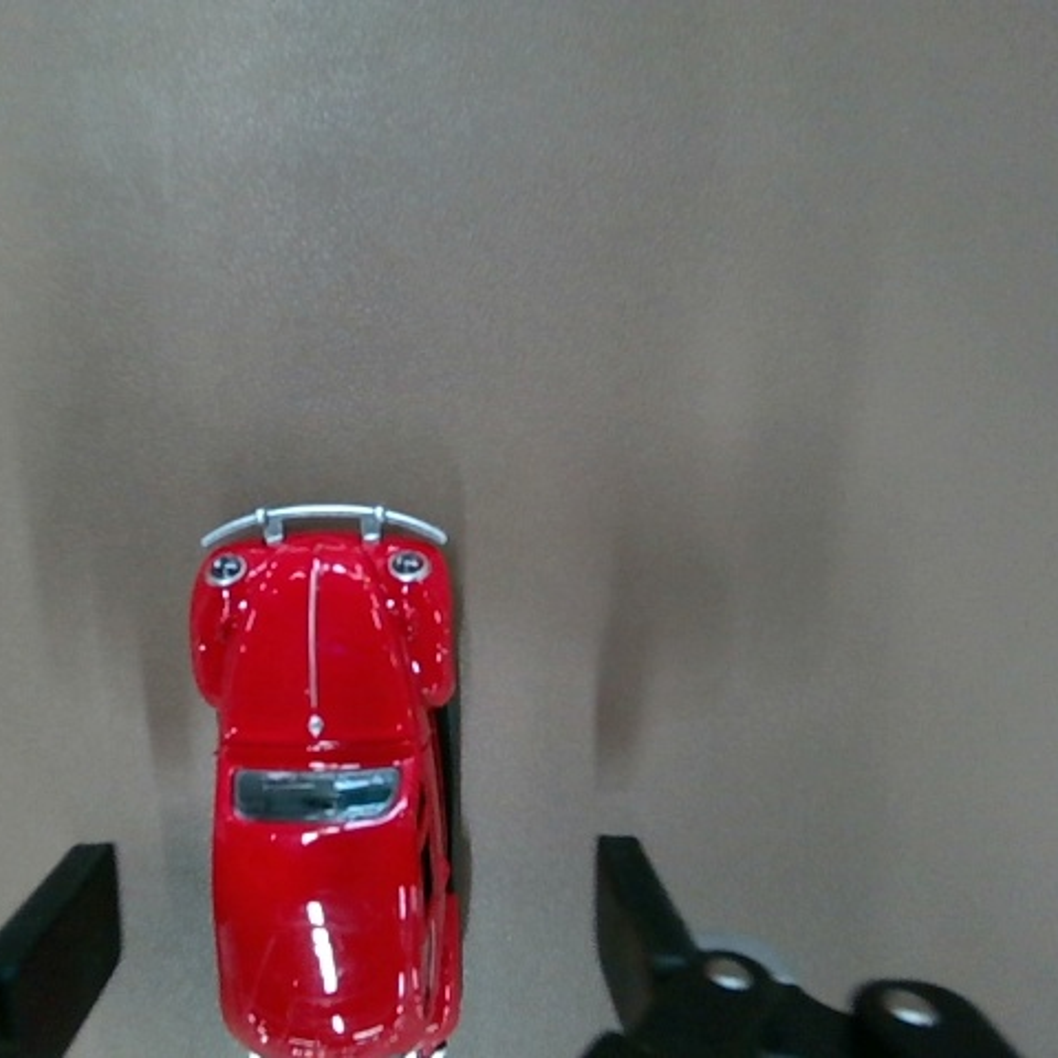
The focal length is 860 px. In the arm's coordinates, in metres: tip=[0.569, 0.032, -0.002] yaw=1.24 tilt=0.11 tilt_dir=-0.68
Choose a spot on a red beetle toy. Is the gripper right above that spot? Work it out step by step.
Red beetle toy: at (331, 781)
Where the gripper would land: (360, 861)
Gap right in the image ≈ -0.002 m
Gap up in the image ≈ 0.029 m
Image right, in the arm's axes = (cos(yaw), sin(yaw)) = (cos(1.24), sin(1.24)) = (0.325, 0.946)
Image up, in the arm's axes = (-sin(yaw), cos(yaw)) = (-0.946, 0.325)
Move = gap right × image right + gap up × image up = -0.002 × (0.325, 0.946) + 0.029 × (-0.946, 0.325) = (-0.028, 0.008) m
New position = tip + move = (0.569, 0.032) + (-0.028, 0.008) = (0.541, 0.040) m
Distance to move = √((-0.028)² + 0.008²) = 0.029 m
Lined up (within 0.02 m)? 0.029 ≥ 0.02, so no
